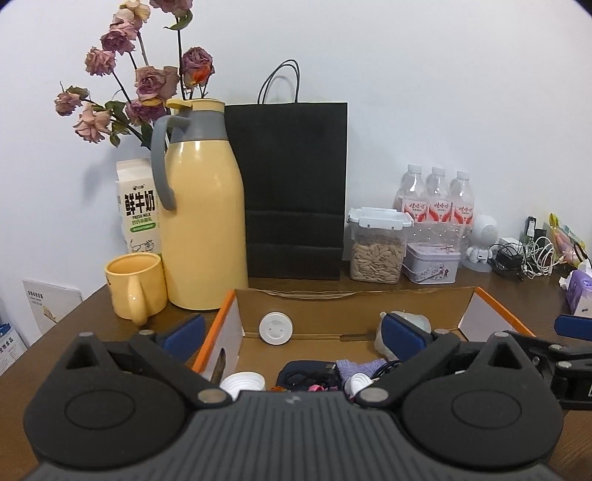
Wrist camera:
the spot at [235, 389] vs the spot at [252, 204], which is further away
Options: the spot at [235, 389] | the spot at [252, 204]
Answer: the spot at [252, 204]
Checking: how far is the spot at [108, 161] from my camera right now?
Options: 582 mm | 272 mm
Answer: 582 mm
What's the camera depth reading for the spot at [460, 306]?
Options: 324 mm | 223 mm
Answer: 324 mm
